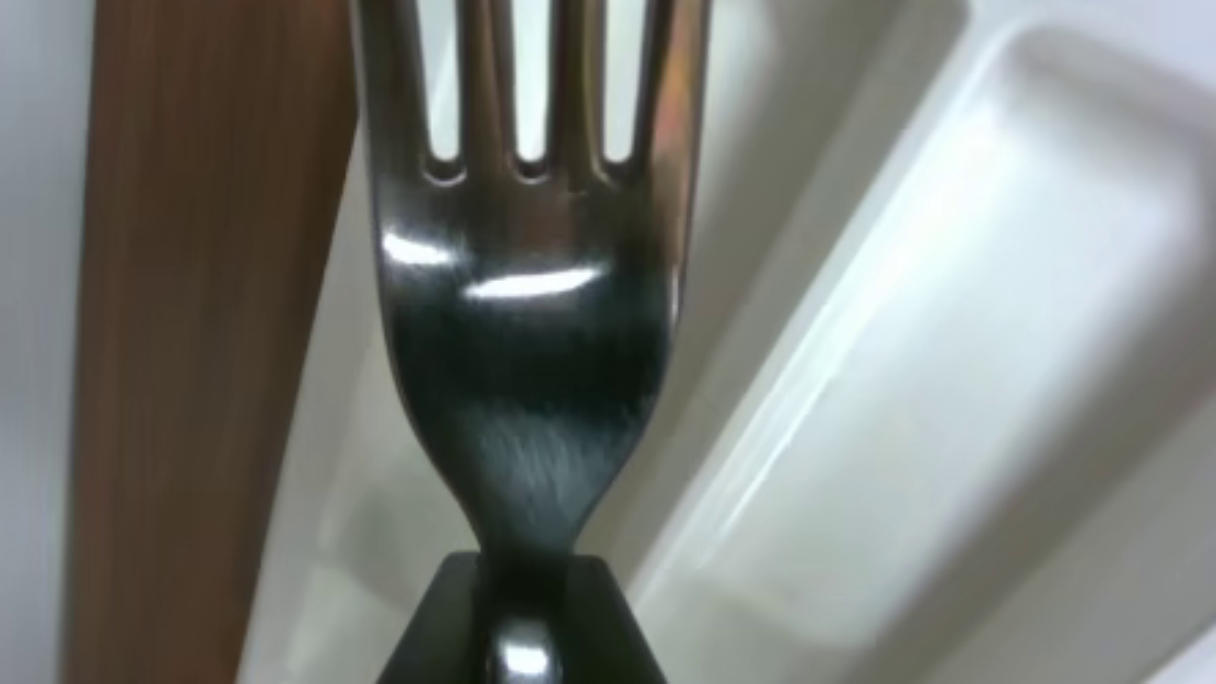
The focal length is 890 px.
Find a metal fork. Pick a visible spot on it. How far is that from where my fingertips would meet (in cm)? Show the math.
Where the fingertips would meet: pixel (514, 596), depth ≈ 9.5 cm
Metal fork: pixel (533, 245), depth ≈ 8.2 cm
Ahead = object depth − fingertip depth = 8.2 − 9.5 = -1.3 cm
Right of the fingertips ≈ 0.2 cm
Down from the fingertips ≈ -3.7 cm
Straight-line distance = √(ahead² + right² + down²) = √((-1.3)² + 0.2² + (-3.7)²) = 3.9 cm
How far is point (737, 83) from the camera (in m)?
0.228
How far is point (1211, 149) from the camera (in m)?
0.190
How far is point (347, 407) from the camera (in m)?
0.289
